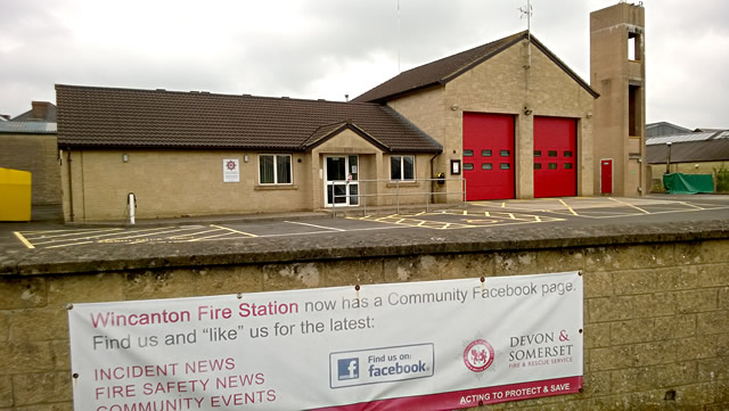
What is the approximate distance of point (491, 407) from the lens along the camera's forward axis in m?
3.73

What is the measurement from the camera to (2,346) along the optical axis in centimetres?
295

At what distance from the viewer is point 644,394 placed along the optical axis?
13.5 ft

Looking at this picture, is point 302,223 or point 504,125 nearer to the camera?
point 302,223

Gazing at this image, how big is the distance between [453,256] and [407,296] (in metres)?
0.45

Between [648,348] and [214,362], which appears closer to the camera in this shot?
[214,362]

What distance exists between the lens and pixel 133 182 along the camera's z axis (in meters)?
20.3

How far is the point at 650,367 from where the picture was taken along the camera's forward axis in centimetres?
413

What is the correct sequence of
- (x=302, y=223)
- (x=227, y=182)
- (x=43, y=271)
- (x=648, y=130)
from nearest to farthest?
(x=43, y=271) → (x=302, y=223) → (x=227, y=182) → (x=648, y=130)

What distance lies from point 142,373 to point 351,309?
53.2 inches

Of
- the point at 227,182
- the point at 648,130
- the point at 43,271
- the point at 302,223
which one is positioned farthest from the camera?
the point at 648,130

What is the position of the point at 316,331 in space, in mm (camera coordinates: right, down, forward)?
(-320, 835, 3318)

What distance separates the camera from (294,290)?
326 cm

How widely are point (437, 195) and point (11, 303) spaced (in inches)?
922

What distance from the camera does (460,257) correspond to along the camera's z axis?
3.62 meters

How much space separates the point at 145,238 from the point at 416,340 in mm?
12533

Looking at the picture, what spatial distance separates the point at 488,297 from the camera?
11.9ft

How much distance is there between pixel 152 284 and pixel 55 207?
3270 cm

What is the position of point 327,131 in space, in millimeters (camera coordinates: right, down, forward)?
(-1760, -3520, 23891)

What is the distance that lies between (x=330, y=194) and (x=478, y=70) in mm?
10419

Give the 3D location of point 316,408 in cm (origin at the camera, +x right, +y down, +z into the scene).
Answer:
(-33, 137, 338)

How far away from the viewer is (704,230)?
411cm

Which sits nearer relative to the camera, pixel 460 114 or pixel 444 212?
pixel 444 212
